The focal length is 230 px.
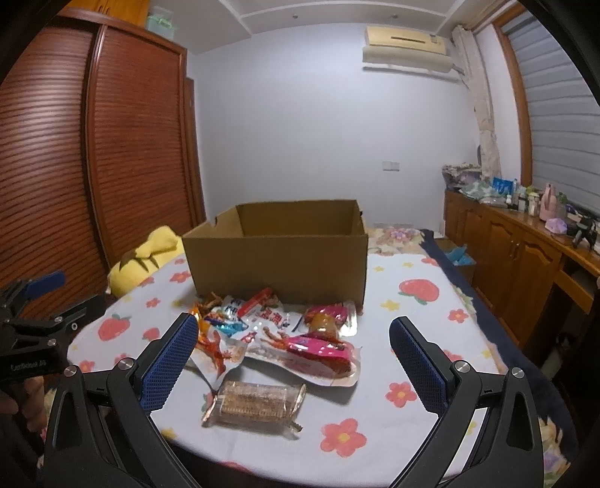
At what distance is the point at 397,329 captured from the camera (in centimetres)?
9.4

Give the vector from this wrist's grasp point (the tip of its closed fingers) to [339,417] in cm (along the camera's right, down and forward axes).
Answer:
(4.4, 13.4, 5.6)

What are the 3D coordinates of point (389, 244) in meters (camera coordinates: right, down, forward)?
(0.576, -0.028, 1.314)

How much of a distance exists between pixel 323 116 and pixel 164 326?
2134mm

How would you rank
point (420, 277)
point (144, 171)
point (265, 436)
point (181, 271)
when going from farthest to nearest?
point (144, 171)
point (181, 271)
point (420, 277)
point (265, 436)

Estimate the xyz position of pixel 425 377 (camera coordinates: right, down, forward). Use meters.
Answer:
(0.049, 0.048, 0.066)

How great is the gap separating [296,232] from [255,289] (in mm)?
230

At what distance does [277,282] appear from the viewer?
0.362 metres

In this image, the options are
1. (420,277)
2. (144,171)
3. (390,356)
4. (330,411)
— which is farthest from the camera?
(144,171)

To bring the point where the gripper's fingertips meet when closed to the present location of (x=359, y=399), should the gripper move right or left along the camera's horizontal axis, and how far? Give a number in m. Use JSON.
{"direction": "right", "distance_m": 0.069}

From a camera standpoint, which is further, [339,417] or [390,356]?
[390,356]

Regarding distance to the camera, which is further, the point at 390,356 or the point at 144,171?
the point at 144,171

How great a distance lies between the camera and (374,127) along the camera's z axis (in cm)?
184.6

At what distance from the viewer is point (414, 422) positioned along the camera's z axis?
15.9cm

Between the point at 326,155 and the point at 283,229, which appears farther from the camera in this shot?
the point at 326,155

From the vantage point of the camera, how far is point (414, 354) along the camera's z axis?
0.077 m

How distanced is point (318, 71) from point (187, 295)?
224.6 centimetres

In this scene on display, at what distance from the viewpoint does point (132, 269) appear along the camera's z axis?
640mm

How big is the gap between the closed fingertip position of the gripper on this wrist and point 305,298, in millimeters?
241

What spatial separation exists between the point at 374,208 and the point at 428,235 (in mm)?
854

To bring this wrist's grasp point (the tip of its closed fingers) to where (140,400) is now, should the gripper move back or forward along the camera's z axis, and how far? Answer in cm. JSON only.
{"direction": "back", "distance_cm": 8.0}

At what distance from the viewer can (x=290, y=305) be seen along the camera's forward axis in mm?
375

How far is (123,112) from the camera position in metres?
0.710

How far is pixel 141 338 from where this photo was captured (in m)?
0.299

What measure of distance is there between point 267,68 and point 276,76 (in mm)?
133

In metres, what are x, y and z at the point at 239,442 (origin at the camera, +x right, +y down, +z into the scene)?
(-0.054, 0.189, 0.162)

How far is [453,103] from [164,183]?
258.4 cm
